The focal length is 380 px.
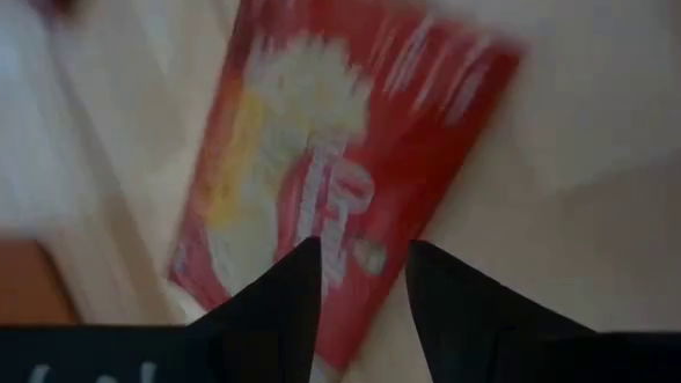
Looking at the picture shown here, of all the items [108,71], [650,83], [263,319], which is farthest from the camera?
[108,71]

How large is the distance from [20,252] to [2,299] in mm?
38

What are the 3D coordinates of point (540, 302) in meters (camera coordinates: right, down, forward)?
(0.066, 0.037, 0.124)

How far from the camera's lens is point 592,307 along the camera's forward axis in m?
0.116

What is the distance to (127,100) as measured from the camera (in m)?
0.221

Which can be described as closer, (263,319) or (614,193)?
(263,319)

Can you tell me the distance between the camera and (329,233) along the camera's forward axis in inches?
5.99

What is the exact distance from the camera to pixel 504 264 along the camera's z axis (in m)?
0.128

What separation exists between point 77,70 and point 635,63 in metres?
0.297

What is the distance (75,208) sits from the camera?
0.850 ft

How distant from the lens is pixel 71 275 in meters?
0.271

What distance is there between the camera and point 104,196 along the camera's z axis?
0.792ft

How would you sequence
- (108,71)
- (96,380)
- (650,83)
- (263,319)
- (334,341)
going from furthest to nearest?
(108,71) → (334,341) → (650,83) → (263,319) → (96,380)

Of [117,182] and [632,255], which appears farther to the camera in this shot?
[117,182]

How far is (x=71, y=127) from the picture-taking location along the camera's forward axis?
0.254 m

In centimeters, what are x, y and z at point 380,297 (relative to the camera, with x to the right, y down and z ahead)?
(1.6, 4.2, 14.8)

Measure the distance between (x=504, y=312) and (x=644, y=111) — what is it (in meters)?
0.087

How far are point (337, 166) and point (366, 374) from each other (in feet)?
0.296

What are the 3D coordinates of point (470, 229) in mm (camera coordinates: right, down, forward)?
(46, 13, 132)

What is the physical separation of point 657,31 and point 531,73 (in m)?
0.032

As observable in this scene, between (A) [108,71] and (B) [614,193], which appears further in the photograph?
(A) [108,71]

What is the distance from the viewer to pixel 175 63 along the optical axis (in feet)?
0.656

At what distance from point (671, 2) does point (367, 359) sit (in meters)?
0.156
